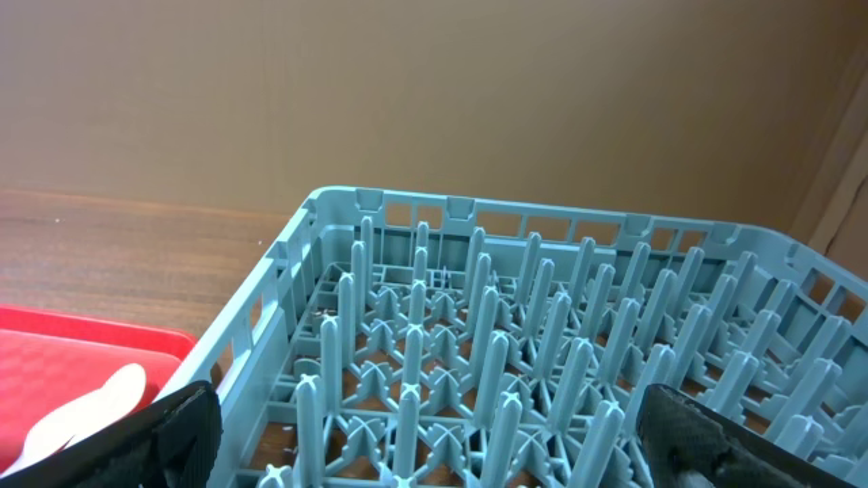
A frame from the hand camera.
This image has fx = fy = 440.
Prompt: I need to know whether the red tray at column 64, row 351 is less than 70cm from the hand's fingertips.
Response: yes

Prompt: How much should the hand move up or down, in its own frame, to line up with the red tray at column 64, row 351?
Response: 14.9cm down

